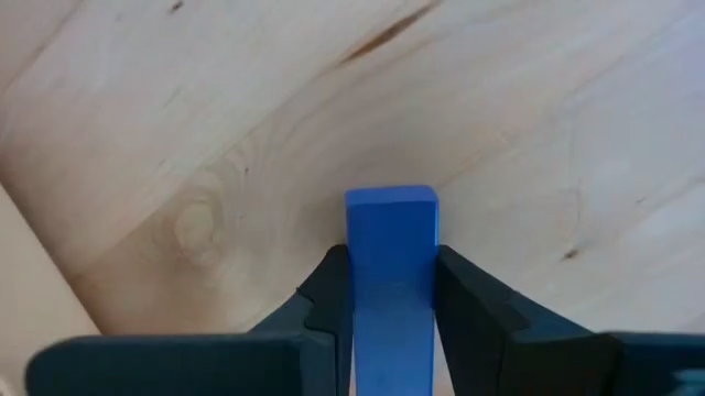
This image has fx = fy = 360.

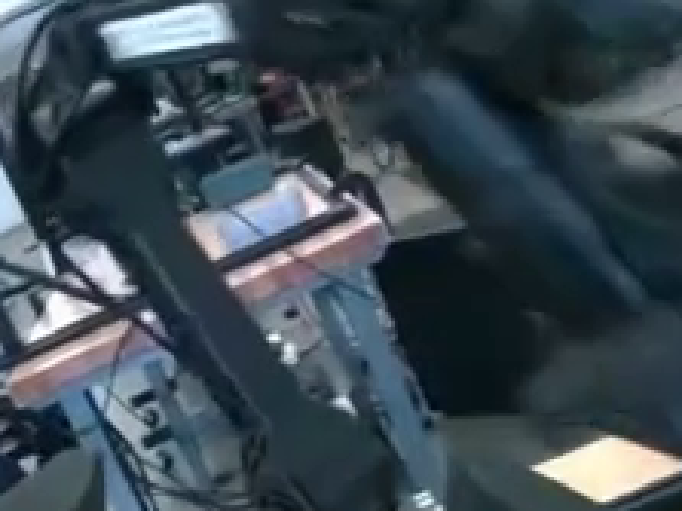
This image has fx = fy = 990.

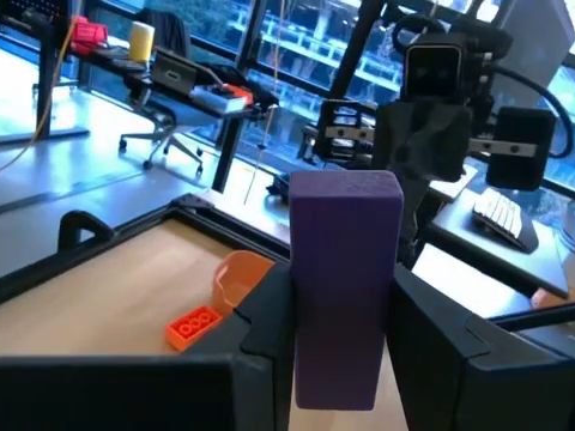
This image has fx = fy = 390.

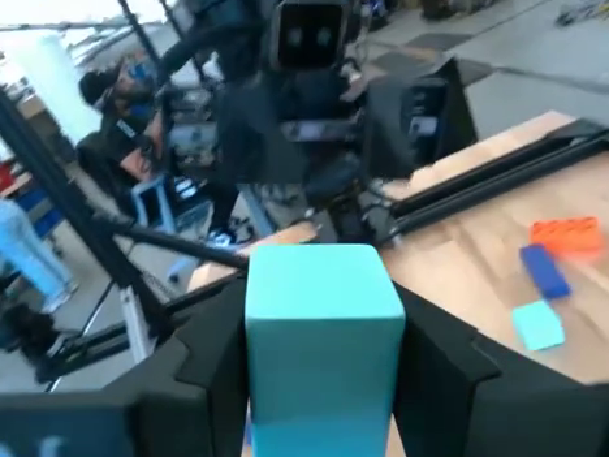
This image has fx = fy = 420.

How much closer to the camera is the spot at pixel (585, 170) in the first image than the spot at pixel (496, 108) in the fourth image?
283.3 centimetres.

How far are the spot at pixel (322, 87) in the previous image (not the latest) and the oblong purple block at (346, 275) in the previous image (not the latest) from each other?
341.9 centimetres.

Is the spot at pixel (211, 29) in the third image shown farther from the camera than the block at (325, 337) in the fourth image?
Yes.

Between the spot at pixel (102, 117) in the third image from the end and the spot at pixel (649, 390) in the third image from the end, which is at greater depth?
The spot at pixel (102, 117) in the third image from the end.

